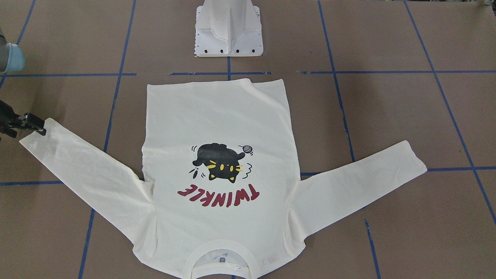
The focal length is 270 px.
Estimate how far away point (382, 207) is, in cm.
81.3
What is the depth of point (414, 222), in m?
0.80
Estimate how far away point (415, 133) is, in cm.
92.8
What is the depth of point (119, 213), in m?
0.77
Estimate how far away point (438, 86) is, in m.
1.02
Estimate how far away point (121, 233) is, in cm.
75.0
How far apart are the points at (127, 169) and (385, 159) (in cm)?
82.5
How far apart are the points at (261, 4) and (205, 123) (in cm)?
62.5
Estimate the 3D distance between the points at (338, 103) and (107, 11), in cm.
99.8
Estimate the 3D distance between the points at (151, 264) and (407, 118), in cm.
95.8
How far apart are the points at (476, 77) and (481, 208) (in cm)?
54.5
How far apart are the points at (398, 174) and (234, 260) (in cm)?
57.7
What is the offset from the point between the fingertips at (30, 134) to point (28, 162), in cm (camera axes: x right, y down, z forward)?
1.1, 8.9, -2.0
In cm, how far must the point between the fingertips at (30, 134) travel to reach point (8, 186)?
16.6
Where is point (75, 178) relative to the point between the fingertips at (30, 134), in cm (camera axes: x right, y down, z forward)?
16.3, 13.4, -3.3
